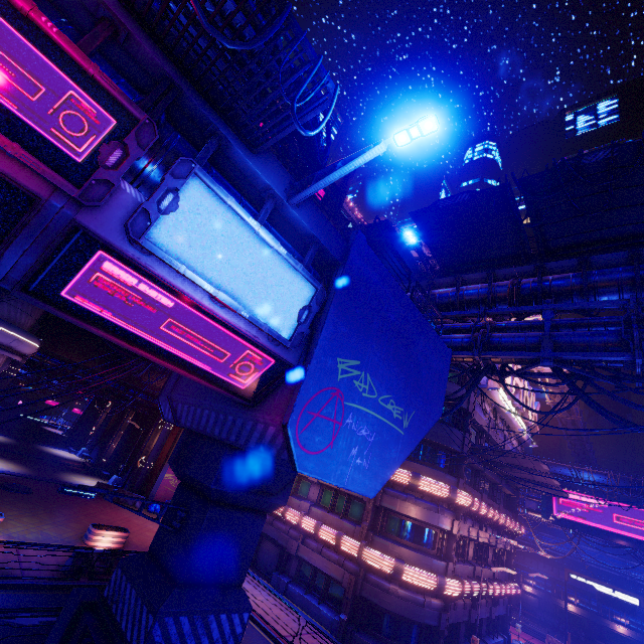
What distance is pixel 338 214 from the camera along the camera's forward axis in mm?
52938

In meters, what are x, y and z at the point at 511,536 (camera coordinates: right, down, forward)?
(17.66, 20.01, 29.98)

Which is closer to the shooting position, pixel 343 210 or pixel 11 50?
pixel 11 50

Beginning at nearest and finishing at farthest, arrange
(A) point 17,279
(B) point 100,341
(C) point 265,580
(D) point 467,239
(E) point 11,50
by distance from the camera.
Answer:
1. (E) point 11,50
2. (A) point 17,279
3. (D) point 467,239
4. (C) point 265,580
5. (B) point 100,341

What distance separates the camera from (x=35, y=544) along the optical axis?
1348 cm

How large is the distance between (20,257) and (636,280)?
17308mm

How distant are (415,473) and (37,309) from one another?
86.1 feet

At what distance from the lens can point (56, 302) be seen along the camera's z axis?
5.00 m

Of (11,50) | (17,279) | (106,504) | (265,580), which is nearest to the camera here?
(11,50)

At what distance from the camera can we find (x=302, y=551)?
21.8 metres

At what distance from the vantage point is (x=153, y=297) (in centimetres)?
541

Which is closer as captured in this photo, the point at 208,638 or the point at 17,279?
the point at 17,279

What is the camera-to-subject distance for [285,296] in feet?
21.6

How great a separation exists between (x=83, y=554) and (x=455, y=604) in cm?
2077

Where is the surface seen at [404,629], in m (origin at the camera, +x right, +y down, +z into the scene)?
(4.52, 16.95, 17.75)

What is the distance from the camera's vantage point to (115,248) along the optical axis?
4.74 meters

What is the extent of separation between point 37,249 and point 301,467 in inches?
231

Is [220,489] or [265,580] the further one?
[265,580]

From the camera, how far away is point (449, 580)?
59.7 feet

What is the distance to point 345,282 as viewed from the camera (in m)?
8.26

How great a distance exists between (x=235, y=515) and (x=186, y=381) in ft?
13.8

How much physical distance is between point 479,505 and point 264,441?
67.5ft

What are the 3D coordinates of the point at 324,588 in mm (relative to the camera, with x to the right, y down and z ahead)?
(157, 16647, 20141)
